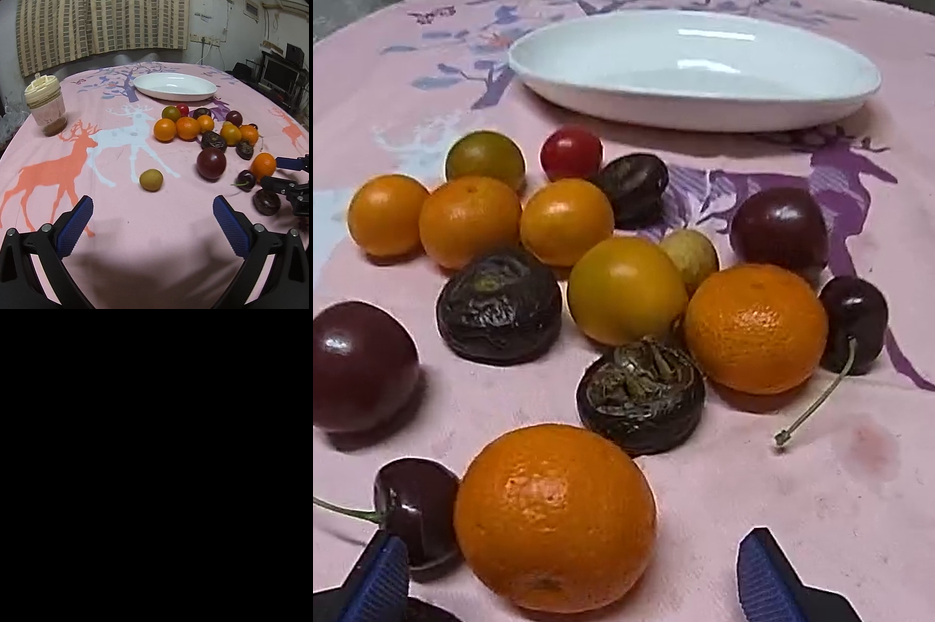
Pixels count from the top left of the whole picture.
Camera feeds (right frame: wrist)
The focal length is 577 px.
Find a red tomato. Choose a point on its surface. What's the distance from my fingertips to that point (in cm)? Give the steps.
Where the fingertips would meet: pixel (579, 549), depth ~ 12.9 cm
Red tomato: pixel (570, 153), depth ~ 26.1 cm
Ahead = object depth - fingertip depth = 26.1 - 12.9 = 13.2 cm
Right of the fingertips ~ -0.3 cm
Down from the fingertips ~ -15.1 cm
Total distance = sqrt(ahead**2 + right**2 + down**2) = sqrt(13.2**2 + (-0.3)**2 + (-15.1)**2) = 20.1 cm
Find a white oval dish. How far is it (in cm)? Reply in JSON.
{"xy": [693, 72], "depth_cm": 37.2}
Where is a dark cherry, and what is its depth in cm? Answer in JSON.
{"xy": [416, 509], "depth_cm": 13.5}
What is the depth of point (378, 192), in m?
0.228
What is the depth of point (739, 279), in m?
0.166
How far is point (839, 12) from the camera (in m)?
0.536
